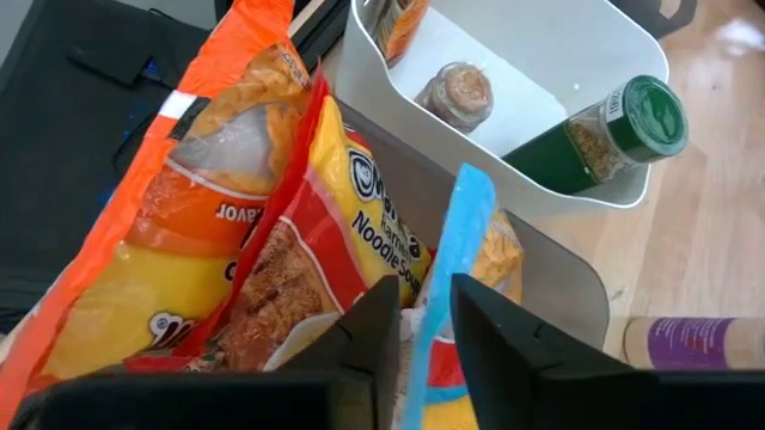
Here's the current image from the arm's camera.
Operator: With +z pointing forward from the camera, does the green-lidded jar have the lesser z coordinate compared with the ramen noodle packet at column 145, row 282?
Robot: no
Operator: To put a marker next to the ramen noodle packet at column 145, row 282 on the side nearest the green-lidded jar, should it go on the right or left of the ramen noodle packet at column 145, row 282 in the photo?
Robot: right
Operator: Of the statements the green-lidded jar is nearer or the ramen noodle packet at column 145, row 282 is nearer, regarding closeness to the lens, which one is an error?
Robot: the green-lidded jar is nearer
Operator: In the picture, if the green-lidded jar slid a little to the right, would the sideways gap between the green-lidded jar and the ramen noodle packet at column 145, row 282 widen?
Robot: yes
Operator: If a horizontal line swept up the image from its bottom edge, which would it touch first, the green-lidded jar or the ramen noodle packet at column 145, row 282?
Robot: the ramen noodle packet
